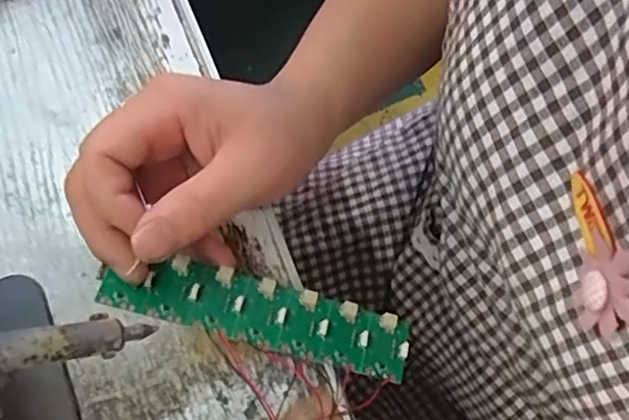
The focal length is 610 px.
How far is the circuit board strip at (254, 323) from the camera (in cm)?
27.1
